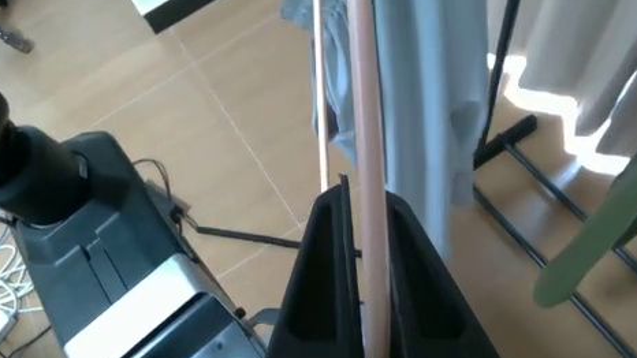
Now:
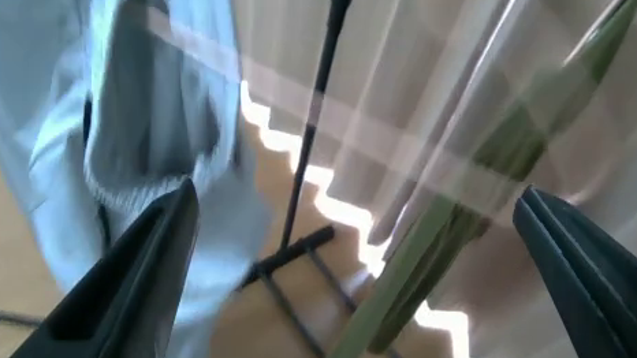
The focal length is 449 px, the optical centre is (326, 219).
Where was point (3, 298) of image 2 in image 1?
[234, 220]
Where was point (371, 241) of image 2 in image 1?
[580, 131]
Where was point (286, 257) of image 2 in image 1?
[485, 156]
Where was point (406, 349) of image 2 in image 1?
out of view
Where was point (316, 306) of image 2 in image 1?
[523, 205]
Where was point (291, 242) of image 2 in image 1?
[489, 139]
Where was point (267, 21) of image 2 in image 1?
out of view
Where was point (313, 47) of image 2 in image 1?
out of view
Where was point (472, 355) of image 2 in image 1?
out of view
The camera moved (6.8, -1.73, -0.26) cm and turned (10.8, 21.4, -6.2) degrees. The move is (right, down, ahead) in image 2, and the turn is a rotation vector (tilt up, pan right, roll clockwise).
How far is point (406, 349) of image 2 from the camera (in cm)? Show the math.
Match in image 1: out of view, so can't triangulate
Depth by eye ≈ 115.5 cm
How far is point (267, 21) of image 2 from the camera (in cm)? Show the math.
Match in image 1: out of view, so can't triangulate
Depth by eye ≈ 109.9 cm
